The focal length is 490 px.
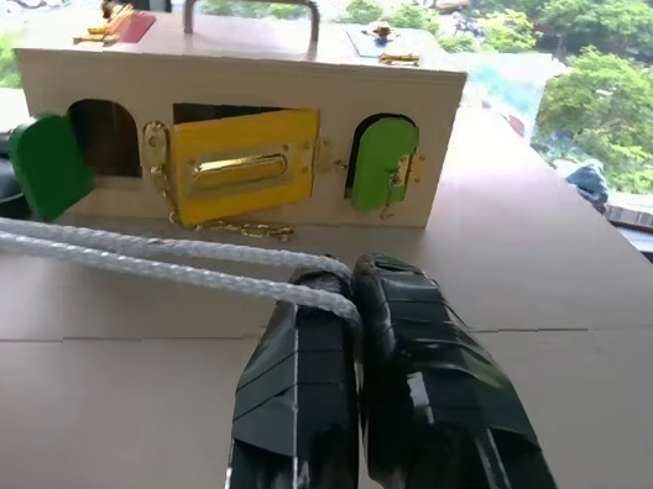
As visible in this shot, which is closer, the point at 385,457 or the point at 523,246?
the point at 385,457

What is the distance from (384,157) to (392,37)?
3.88 inches

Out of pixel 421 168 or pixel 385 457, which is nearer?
pixel 385 457

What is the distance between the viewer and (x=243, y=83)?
305 mm

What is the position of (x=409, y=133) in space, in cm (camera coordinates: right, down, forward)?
(5.8, -7.8, 34.3)

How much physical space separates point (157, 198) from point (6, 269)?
0.108 m

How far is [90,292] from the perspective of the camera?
0.289 metres

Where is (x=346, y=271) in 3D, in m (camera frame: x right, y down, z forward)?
(0.003, 0.005, 0.086)

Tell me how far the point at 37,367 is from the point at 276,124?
7.92 inches

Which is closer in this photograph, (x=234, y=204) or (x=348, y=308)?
(x=348, y=308)

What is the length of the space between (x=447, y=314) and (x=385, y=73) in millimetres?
275

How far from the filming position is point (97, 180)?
336mm

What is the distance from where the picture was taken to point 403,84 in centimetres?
32.4

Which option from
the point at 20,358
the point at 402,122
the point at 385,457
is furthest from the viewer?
the point at 402,122

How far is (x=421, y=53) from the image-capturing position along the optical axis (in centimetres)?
34.5

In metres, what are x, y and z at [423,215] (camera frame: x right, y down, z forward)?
(0.075, -0.023, 0.385)

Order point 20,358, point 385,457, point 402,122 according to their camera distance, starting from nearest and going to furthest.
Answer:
point 385,457 → point 20,358 → point 402,122

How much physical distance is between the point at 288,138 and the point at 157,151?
8.9 centimetres

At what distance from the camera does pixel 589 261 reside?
37.9 cm

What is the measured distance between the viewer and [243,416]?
6.1cm

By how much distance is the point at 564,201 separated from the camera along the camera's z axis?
0.452 meters

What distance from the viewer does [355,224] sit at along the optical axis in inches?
15.00

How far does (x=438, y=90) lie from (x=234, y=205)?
0.161 m
